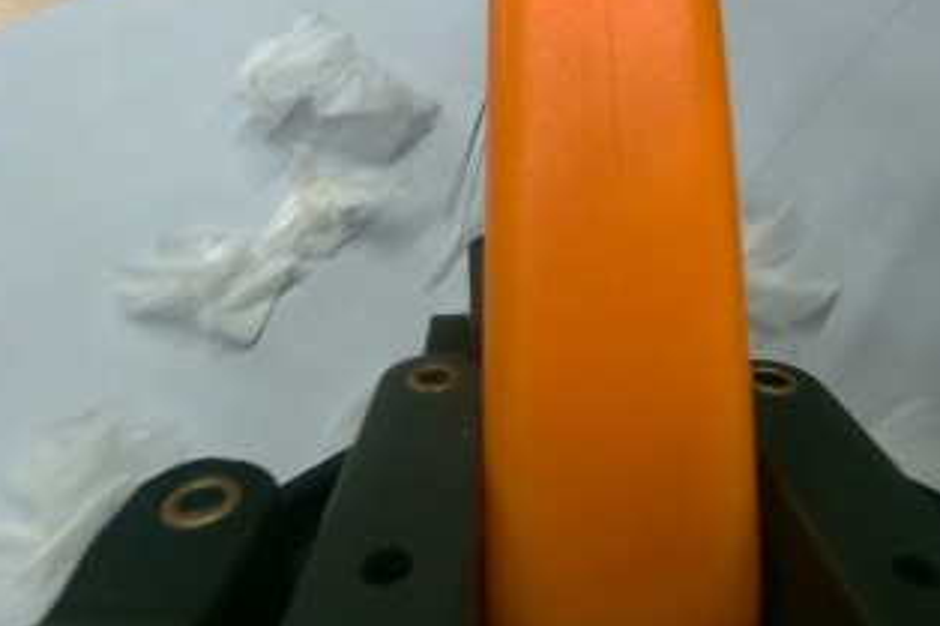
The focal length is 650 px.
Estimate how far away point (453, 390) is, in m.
0.082
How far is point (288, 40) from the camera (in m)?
0.240
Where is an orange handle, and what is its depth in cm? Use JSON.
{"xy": [621, 426], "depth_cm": 6.5}
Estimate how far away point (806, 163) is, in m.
0.256
